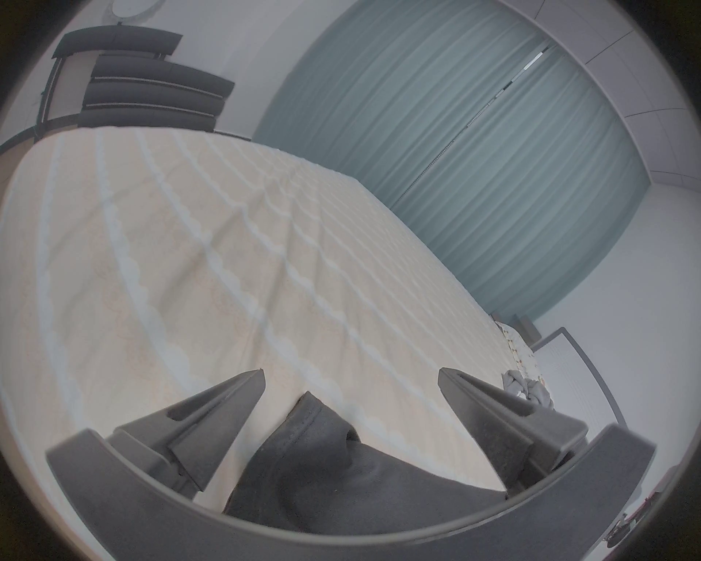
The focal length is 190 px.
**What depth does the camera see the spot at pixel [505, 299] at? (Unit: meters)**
Seen from the camera, the spot at pixel [505, 299] lies at a depth of 1.436 m.

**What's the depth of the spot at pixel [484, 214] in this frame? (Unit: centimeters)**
The spot at pixel [484, 214] lies at roughly 126.3 cm from the camera.

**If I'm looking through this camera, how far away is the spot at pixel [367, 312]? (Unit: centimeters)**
The spot at pixel [367, 312] has a depth from the camera of 26.5 cm.

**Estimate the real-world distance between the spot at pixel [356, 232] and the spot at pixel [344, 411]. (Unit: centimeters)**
The distance separating the spot at pixel [356, 232] and the spot at pixel [344, 411] is roughly 38.8 cm.

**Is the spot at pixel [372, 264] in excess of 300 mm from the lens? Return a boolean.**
True

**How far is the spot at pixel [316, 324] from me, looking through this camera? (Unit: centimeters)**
Along the camera's viewing axis, the spot at pixel [316, 324] is 19.3 cm out.

